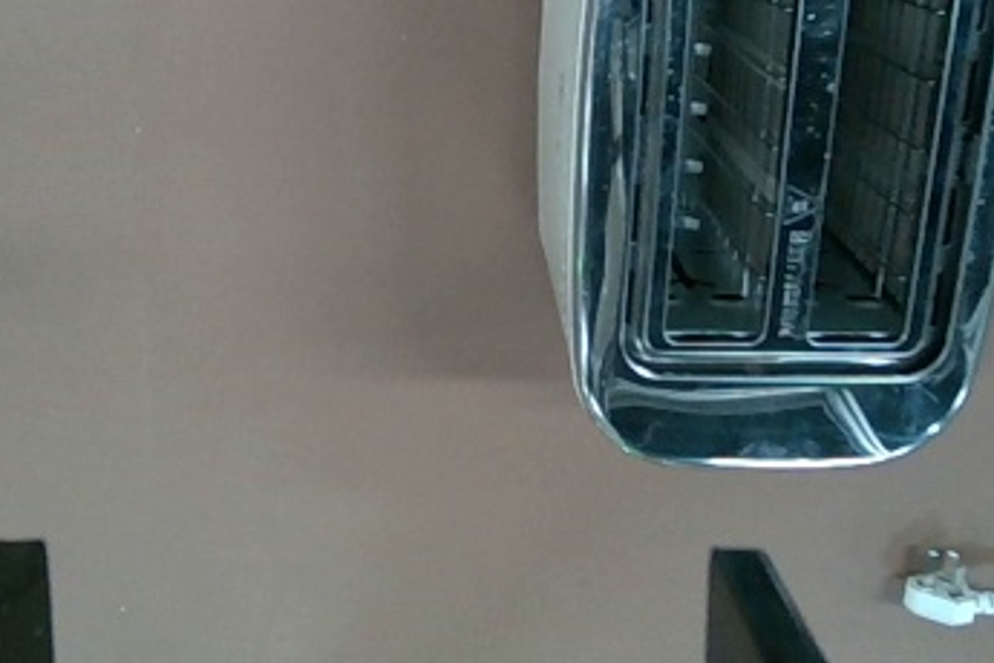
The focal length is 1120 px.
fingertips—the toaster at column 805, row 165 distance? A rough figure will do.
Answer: 257 millimetres
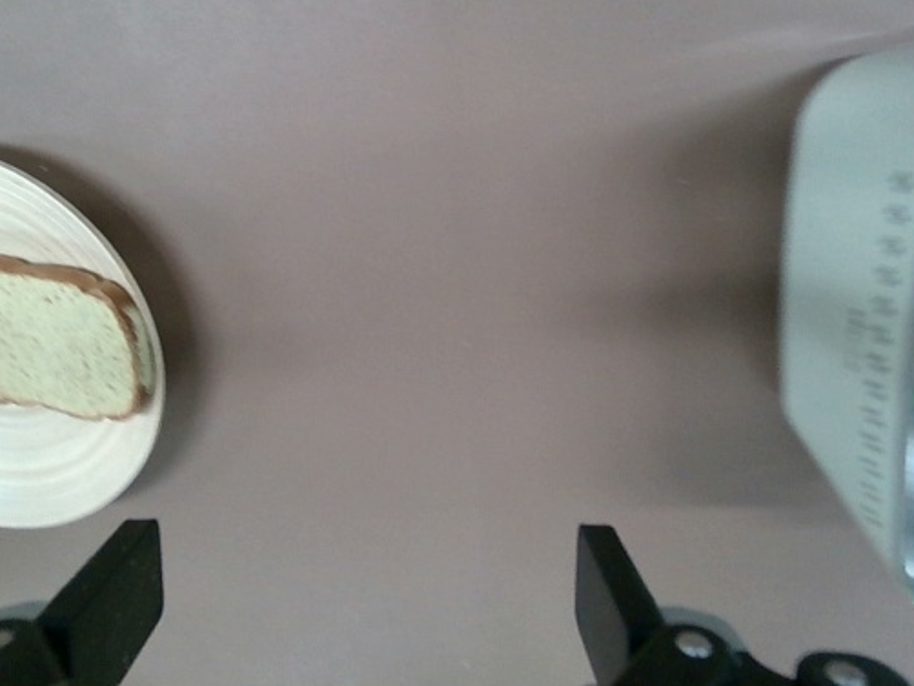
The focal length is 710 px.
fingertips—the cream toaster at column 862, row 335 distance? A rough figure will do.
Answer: 267 millimetres
